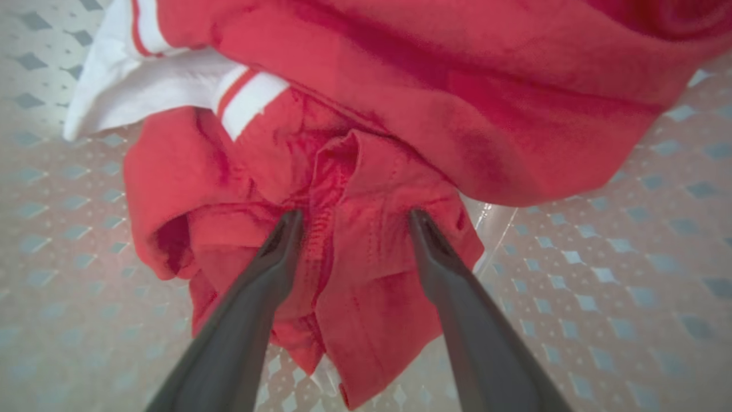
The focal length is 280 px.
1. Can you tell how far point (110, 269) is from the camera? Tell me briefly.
Roughly 12.4 cm.
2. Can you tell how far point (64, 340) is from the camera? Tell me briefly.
Roughly 9.8 cm.
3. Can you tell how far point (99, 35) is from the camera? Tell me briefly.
Roughly 10.0 cm.
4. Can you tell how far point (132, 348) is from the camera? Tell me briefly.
Roughly 11.1 cm.
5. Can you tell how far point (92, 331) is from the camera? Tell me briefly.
Roughly 10.6 cm.
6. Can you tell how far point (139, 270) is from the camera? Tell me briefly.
Roughly 13.5 cm.
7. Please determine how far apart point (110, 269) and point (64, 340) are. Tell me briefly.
~3.4 cm
